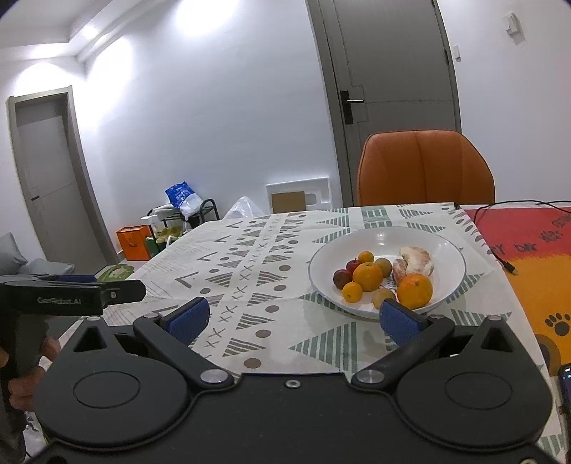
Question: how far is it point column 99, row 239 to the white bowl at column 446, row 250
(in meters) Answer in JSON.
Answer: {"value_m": 3.00}

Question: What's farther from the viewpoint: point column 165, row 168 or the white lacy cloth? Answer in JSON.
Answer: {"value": null}

